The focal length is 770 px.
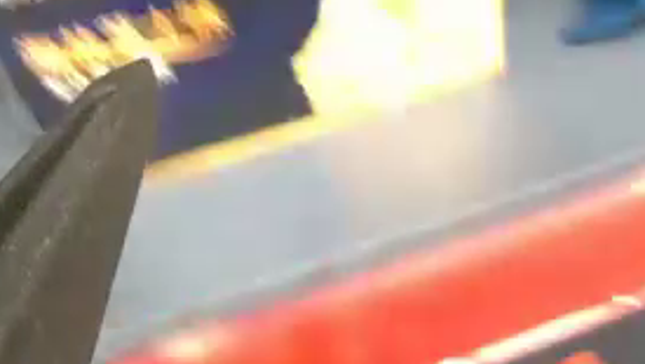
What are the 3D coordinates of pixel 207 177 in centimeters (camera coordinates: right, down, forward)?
(-4.0, -0.2, 28.0)

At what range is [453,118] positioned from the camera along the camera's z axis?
0.276m

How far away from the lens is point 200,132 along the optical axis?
276mm

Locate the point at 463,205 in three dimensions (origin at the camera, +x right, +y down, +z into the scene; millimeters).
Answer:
(47, 8, 249)

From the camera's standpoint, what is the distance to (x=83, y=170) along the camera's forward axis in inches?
3.96

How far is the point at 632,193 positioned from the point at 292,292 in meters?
0.116

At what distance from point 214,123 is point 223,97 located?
0.039ft

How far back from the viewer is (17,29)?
0.229 metres

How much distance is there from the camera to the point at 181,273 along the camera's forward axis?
0.253 metres

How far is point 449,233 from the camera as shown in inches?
9.64

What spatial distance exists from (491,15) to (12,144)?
191 millimetres

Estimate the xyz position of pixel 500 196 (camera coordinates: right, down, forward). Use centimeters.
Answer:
(5.9, 0.5, 24.9)

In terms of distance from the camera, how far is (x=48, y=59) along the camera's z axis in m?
0.239

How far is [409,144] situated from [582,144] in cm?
6.1

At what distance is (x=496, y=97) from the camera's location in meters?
0.279

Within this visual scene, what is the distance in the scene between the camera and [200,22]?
242 mm

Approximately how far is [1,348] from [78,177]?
0.089 feet

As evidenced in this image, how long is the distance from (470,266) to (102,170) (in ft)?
0.540
